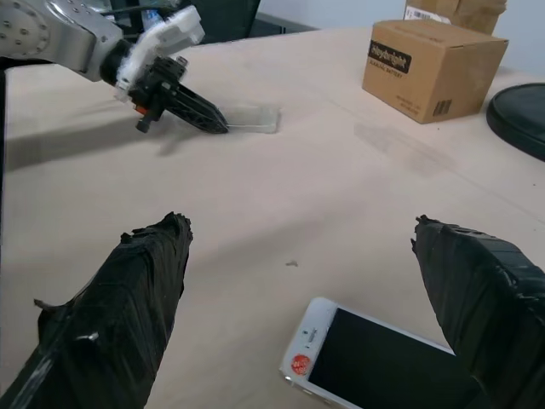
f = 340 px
I want to know how far the surface at <119, 145> is from the camera. (in mm) A rough figure will do.
343 mm
How far is the surface at <146, 142> from where the picture was taken? (in mm) A rough figure will do.
346 mm
the depth at the surface at <17, 157>? (in mm) A rough figure will do.
328 mm
Does the camera see the surface at <171, 242> from a shorter distance than the surface at <402, 135>?
yes
Which one is more in the foreground, the surface at <513, 274> or the surface at <363, 330>?
the surface at <513, 274>
